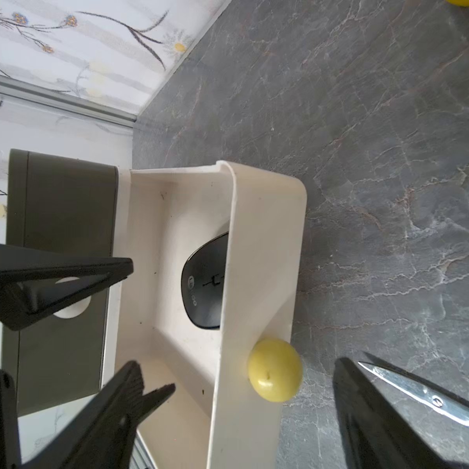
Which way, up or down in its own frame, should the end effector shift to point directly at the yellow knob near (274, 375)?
down
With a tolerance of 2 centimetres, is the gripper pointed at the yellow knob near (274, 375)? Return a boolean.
false
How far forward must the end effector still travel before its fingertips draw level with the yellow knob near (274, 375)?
about 2.2 centimetres
